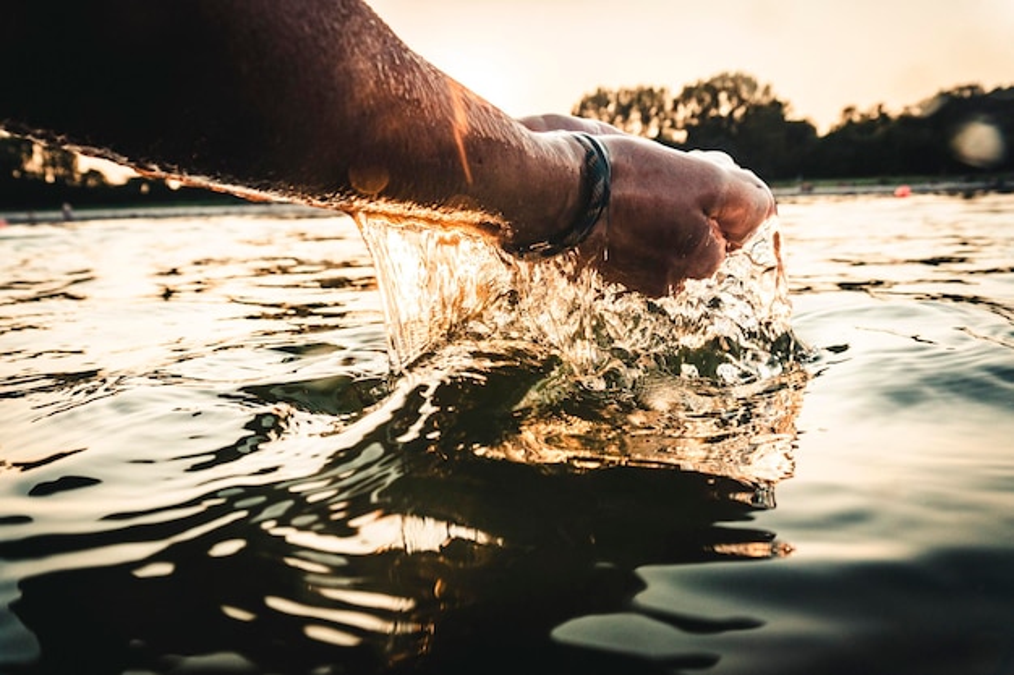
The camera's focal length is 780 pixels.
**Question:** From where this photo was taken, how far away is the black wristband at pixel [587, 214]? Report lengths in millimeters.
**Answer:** 425

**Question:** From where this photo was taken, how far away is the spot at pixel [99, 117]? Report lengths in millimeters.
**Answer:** 367

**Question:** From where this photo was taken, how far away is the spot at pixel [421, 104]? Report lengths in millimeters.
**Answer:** 389

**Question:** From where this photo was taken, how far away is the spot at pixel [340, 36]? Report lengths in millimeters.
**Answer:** 377

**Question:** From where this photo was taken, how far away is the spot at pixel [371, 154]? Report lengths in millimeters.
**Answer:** 386

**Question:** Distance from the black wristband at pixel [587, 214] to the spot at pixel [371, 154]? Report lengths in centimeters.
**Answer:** 12.0

